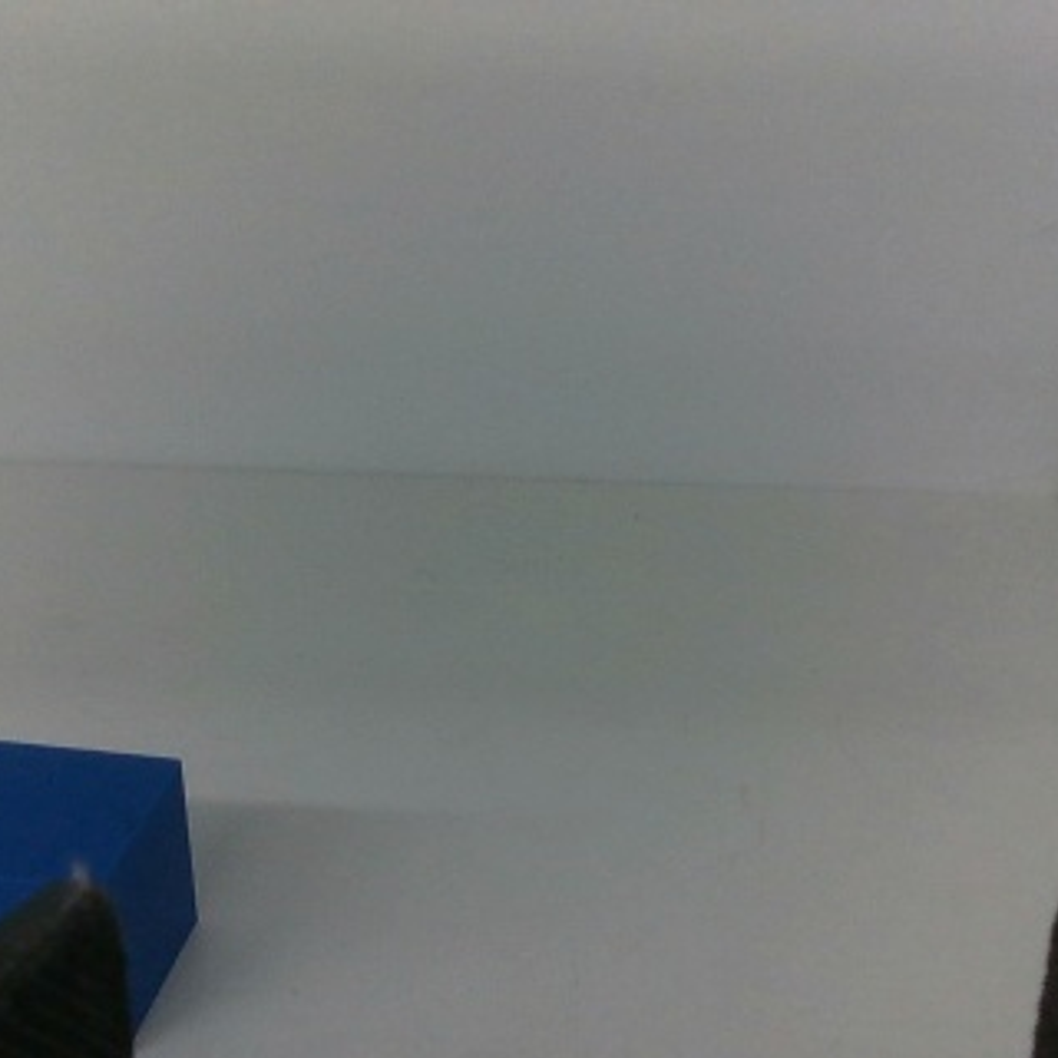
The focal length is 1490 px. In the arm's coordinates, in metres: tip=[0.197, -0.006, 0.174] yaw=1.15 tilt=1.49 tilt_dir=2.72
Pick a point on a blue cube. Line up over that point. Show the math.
Blue cube: pixel (47, 811)
Spot straight below the gripper: below the image
Error right in the image ≈ -0.110 m
Error up in the image ≈ 0.199 m
Image right, in the arm's axes = (cos(yaw), sin(yaw)) = (cos(1.15), sin(1.15)) = (0.408, 0.913)
Image up, in the arm's axes = (-sin(yaw), cos(yaw)) = (-0.913, 0.408)
Move = error right × image right + error up × image up = -0.110 × (0.408, 0.913) + 0.199 × (-0.913, 0.408) = (-0.227, -0.019) m
Target = tip + move = (0.197, -0.006) + (-0.227, -0.019) = (-0.030, -0.025) m
Distance to move = √((-0.227)² + (-0.019)²) = 0.228 m
Lined up before the move (within 0.02 m)? 0.228 ≥ 0.02, so no
